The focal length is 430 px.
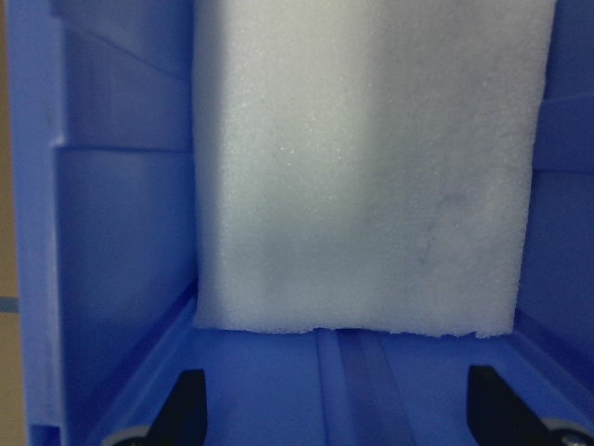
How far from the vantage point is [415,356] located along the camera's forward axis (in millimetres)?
209

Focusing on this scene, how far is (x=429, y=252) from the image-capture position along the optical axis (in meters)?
0.218

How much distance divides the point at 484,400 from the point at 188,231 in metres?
0.148

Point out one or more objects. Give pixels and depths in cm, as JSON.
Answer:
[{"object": "white foam", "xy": [358, 168], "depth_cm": 21.1}]

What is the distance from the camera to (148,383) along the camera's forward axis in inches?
6.70

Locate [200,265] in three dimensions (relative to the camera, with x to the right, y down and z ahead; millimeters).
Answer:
(-51, 21, 221)

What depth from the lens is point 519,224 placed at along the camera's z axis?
215 millimetres

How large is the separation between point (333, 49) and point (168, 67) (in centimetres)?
7.7

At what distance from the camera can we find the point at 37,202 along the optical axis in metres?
0.106

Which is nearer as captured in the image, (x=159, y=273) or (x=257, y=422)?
(x=257, y=422)

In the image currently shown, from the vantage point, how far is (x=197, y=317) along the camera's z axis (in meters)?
0.222

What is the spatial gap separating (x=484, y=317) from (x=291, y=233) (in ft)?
0.357

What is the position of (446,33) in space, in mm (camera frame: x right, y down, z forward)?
(69, -90, 202)

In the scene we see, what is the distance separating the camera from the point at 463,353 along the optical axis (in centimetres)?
21.3

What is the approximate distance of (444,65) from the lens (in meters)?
0.204

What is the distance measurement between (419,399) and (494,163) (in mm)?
117

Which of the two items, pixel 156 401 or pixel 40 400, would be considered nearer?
pixel 40 400
